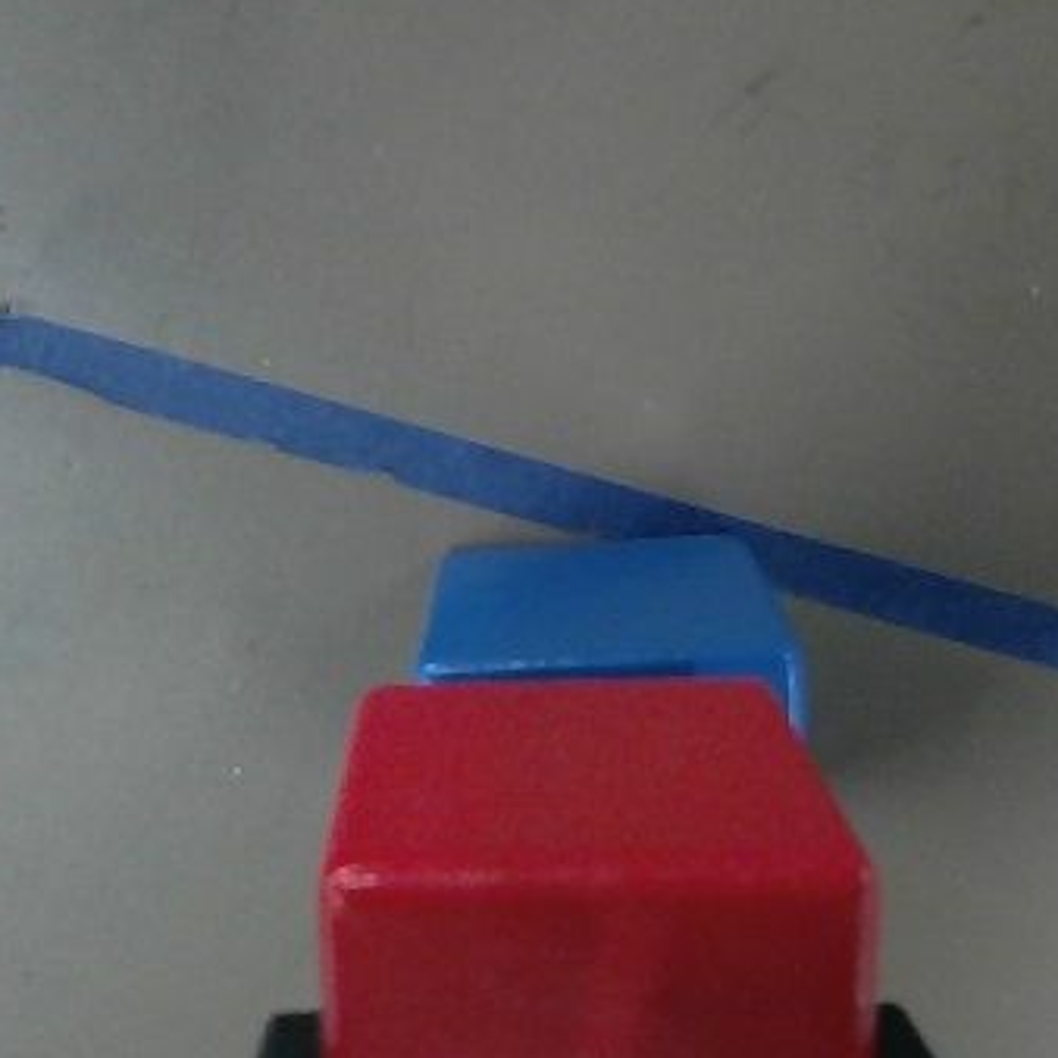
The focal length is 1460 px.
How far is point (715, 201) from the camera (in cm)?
21.3
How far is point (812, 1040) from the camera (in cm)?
13.0
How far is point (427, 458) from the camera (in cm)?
22.5
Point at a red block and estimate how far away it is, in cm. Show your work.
Pixel: (599, 890)
Edges: (327, 996), (871, 996)
Size in pixels = 871 - 327 = 544 px
Actual size: about 4.8 cm
Distance = focal length * actual size / size in pixels = 1460 * 4.8 / 544 = 12.9 cm
